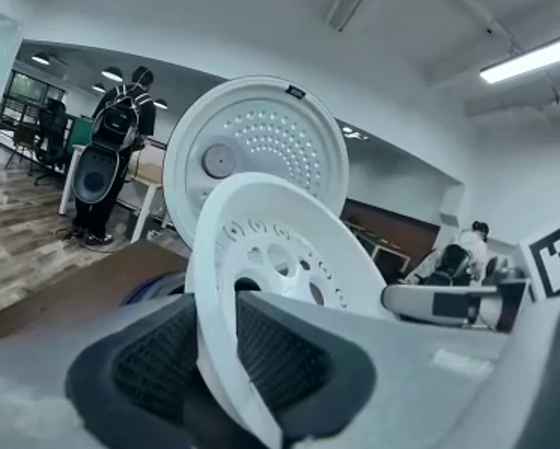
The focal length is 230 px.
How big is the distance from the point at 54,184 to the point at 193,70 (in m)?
2.437

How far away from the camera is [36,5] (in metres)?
1.255

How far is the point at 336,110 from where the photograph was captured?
2729 millimetres

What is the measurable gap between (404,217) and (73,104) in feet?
29.313

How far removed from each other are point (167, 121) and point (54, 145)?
4360 millimetres

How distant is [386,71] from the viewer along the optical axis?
269.7 centimetres

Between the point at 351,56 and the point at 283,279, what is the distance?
11.131 ft

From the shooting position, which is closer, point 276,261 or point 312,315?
point 312,315

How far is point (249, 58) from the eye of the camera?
2.399 meters

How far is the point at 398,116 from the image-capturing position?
286.6 centimetres

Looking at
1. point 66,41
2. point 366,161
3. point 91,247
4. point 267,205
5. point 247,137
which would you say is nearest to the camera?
point 267,205

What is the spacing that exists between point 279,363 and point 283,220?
159 mm

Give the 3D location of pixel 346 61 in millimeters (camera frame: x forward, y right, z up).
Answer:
(2589, 1008, 2067)

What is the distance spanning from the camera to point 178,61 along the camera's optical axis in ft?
7.405

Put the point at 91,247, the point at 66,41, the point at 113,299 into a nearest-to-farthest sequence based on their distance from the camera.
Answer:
the point at 113,299
the point at 91,247
the point at 66,41

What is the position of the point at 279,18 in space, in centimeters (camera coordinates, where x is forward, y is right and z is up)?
(229.3, 16.9, 264.0)

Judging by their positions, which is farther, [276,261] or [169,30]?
[169,30]

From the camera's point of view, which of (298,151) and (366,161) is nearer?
(298,151)

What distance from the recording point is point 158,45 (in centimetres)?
214.9

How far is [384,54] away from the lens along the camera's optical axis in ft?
8.633

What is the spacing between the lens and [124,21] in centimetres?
192.4

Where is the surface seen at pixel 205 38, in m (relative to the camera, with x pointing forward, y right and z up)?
(2.233, -0.839, 2.423)

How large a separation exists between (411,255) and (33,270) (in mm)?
5098
